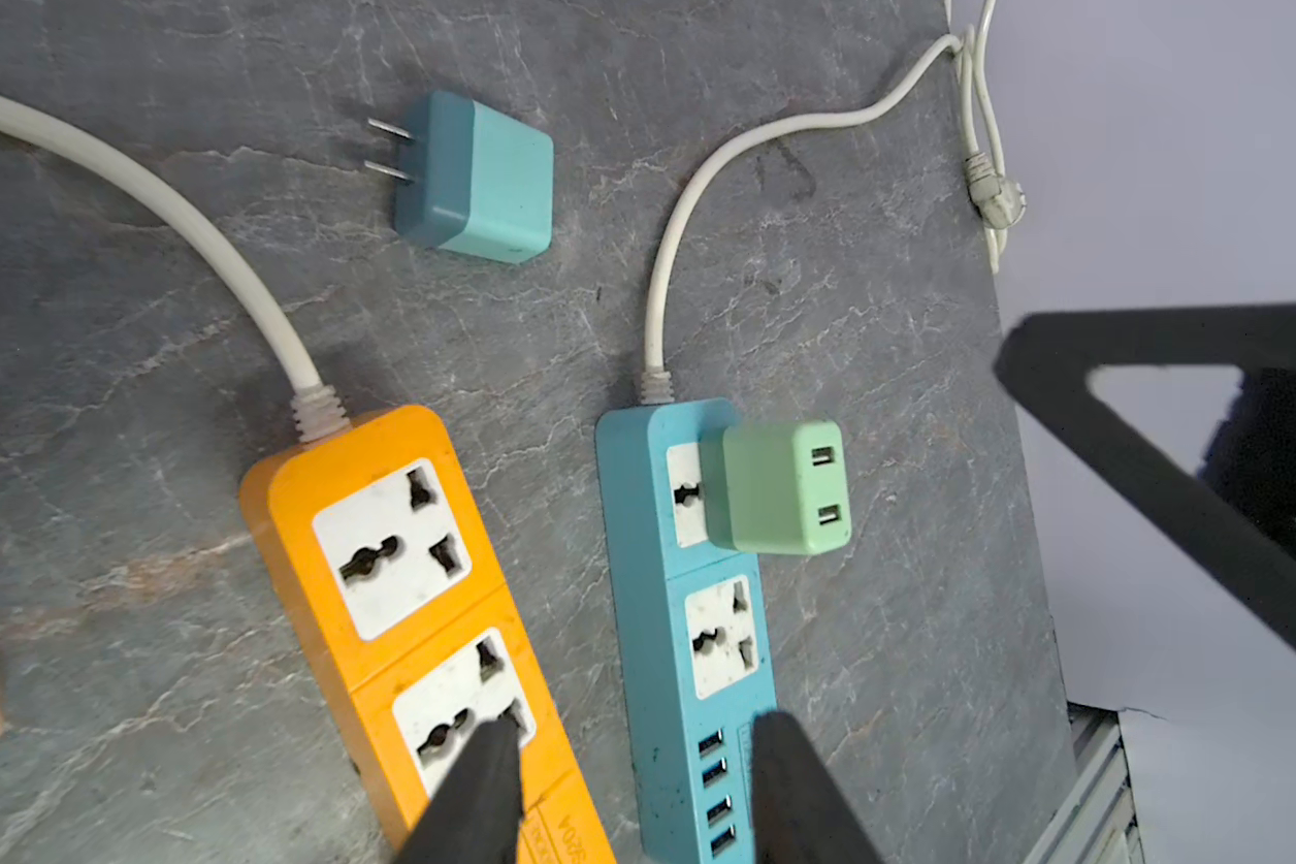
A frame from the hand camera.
### Before I pick it up, is the green plug near (772, 469) wider than 2.9 centimeters?
yes

### Tell me the distance from the camera to the green plug near (772, 469). In centimeters, please.
approx. 23.0 centimeters

### I'd like the distance from the camera to the blue power strip near (683, 585). In centimeters, please.
approx. 24.6 centimeters

